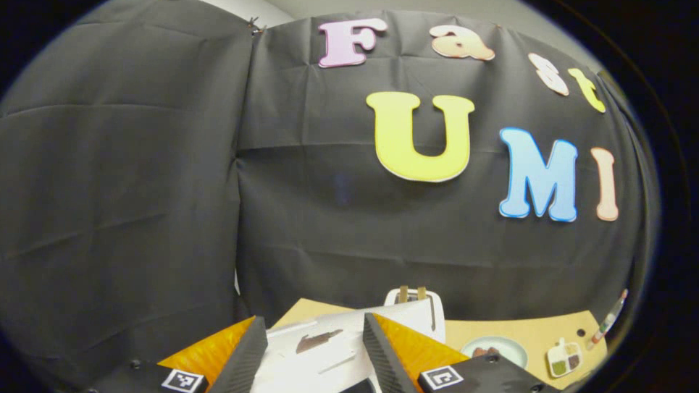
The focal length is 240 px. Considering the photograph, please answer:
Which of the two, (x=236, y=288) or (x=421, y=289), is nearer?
(x=421, y=289)

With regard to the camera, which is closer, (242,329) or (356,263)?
(242,329)

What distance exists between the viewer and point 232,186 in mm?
884

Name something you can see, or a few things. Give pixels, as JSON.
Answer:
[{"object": "toaster", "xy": [424, 302]}]

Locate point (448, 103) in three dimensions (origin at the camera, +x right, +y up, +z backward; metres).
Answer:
(0.337, 0.350, -0.658)

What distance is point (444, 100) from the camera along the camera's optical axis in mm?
662

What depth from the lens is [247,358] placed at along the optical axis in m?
0.09

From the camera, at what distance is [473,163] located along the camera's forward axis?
64.2 centimetres

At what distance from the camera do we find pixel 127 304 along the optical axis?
1.306 feet

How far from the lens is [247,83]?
910 millimetres

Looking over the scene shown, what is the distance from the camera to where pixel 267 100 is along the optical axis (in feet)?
2.85

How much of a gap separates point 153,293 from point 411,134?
1055mm

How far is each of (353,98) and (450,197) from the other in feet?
1.62

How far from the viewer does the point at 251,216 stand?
2.831 ft

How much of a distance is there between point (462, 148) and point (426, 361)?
0.69m

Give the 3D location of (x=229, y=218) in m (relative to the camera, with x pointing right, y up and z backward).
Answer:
(-0.496, -0.096, -0.862)

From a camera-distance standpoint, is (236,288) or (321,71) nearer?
(321,71)

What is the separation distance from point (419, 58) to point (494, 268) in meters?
0.85
